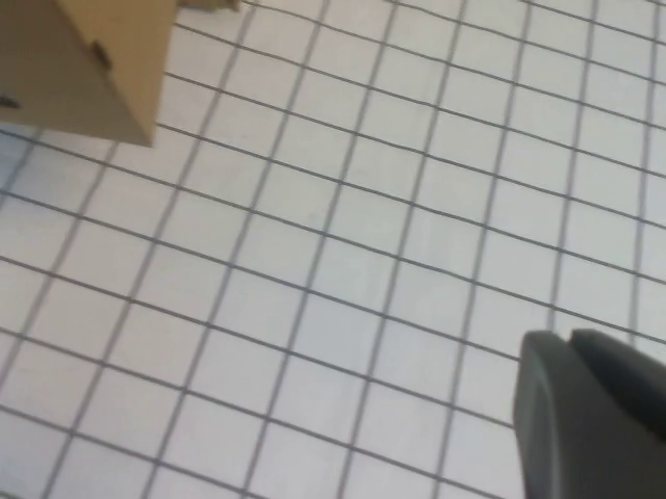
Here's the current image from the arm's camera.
Query: How far away from the viewer does pixel column 57, row 143 sit in centimetres?
Result: I'd estimate 41.7 cm.
Query: Less than 20 cm between the lens and the gridded counter at column 343, row 239? Answer yes or no.
Result: No.
Query: Distance of pixel column 228, row 372 from the lens in centimetres?
Result: I'd estimate 36.0 cm.
Query: Guess how far pixel column 313, row 347 is from the lens. Answer in centimetres.
Result: About 36.7 cm from the camera.
Query: What distance separates pixel column 380, row 87 from the camera in centimetres?
Result: Roughly 44.7 cm.
Query: Please tell me the depth of pixel column 495, row 44 as seen from the camera. Answer in centimetres.
Result: 46.9 cm.
